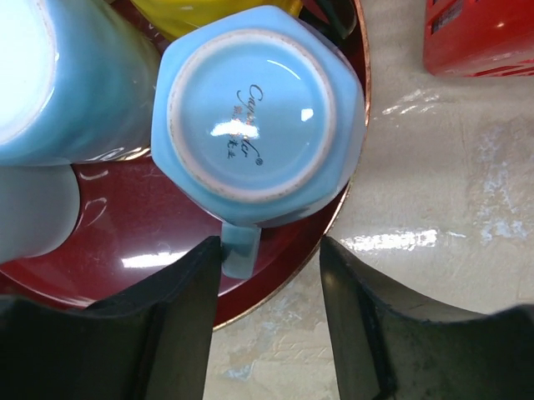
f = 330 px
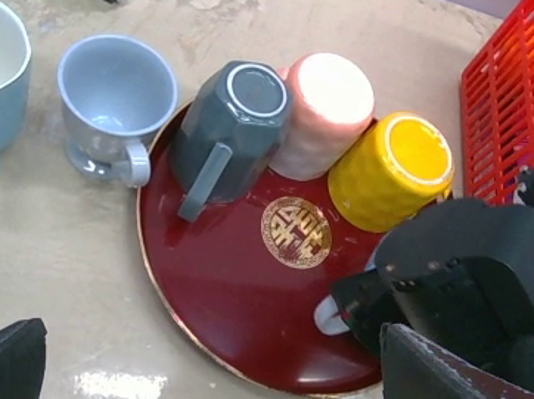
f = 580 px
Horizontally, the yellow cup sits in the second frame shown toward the right.
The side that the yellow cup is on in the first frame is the left.
